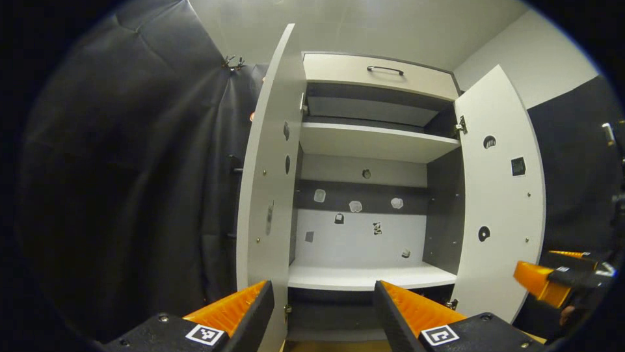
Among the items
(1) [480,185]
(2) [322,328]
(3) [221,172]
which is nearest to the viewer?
(1) [480,185]

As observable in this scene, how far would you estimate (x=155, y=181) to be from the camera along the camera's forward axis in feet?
1.706

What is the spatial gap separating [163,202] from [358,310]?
81.0 centimetres

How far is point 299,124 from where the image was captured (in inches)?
19.43

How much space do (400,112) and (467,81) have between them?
163.4 cm

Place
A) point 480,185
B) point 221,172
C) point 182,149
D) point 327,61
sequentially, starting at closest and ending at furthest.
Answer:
point 480,185, point 327,61, point 182,149, point 221,172

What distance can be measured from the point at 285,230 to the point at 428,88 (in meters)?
0.617

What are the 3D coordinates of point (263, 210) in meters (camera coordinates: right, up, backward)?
(-0.064, -0.050, -0.264)

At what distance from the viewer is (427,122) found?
2.305 ft

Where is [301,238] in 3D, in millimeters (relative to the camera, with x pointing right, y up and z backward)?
(-41, -252, -709)

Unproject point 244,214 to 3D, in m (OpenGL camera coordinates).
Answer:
(-0.074, -0.046, -0.213)

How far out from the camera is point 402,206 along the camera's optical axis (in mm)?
708

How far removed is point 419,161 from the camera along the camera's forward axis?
27.80 inches

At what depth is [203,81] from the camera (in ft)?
2.323

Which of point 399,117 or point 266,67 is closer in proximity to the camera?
point 399,117

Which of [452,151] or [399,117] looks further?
[399,117]

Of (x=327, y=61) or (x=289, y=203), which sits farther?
(x=327, y=61)

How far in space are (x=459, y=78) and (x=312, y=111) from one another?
1.916m

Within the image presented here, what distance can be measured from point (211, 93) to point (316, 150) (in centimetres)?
57.5

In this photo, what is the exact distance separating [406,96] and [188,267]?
1004 millimetres

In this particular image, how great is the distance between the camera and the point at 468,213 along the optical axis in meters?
0.423

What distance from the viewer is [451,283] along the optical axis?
392 mm

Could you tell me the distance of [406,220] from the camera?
695 mm
